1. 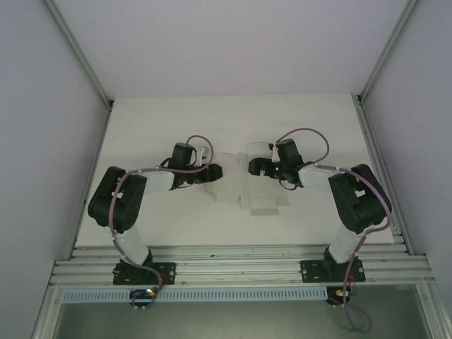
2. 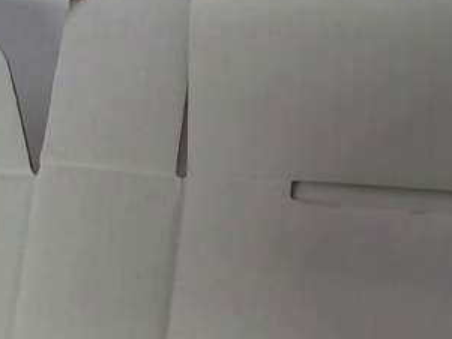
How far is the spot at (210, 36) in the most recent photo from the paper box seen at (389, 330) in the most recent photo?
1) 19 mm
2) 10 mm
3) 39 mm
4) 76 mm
4

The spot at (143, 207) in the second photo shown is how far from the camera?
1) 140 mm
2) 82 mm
1

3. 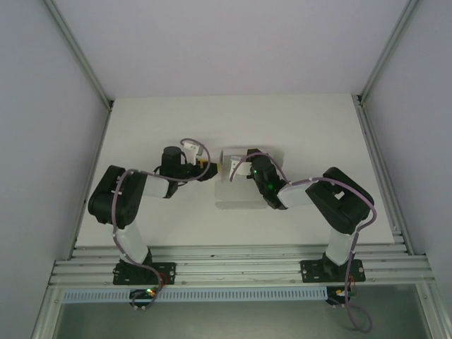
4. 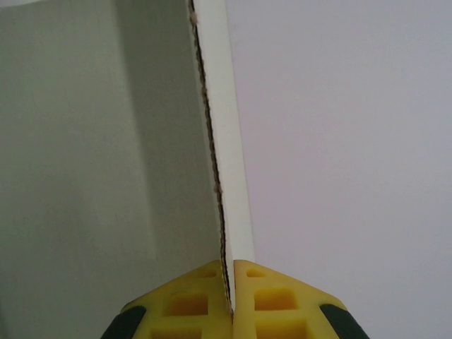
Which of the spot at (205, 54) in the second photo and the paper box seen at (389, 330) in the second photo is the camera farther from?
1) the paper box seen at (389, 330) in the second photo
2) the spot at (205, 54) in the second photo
2

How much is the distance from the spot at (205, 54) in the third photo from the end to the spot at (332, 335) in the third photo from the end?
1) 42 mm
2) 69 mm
2

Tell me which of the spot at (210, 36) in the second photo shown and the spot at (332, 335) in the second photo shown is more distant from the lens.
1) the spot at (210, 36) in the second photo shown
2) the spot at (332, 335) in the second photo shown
1

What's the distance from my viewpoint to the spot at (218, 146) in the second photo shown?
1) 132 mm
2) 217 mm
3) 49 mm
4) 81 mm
1

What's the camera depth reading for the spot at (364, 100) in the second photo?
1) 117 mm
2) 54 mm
1

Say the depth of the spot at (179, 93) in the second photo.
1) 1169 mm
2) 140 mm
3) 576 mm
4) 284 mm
2

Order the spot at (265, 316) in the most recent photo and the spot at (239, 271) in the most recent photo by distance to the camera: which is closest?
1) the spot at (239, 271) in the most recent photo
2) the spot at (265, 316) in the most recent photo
2

